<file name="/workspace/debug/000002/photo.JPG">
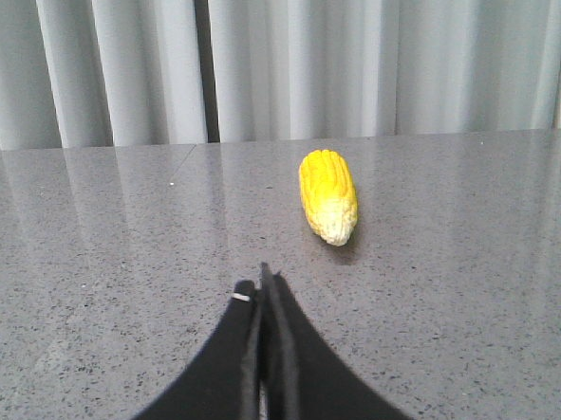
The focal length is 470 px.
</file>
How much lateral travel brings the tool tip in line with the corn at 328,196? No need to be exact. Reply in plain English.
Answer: 55 mm right or so.
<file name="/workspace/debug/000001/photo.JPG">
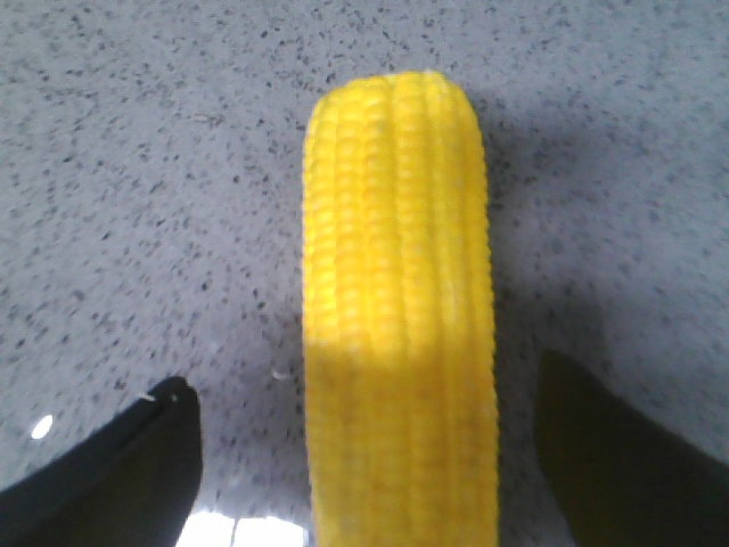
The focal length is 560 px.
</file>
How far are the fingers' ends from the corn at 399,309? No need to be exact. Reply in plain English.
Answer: Close to 26 mm.
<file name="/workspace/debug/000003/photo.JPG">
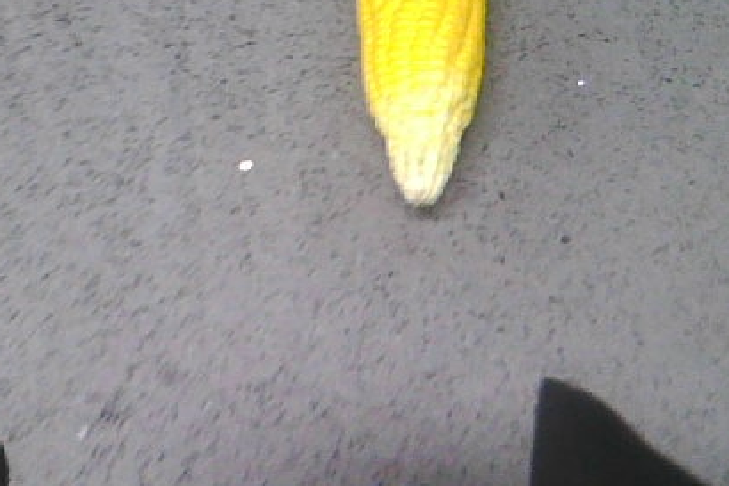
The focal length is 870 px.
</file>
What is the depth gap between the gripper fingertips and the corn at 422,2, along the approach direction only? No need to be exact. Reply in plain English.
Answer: Approx. 216 mm.
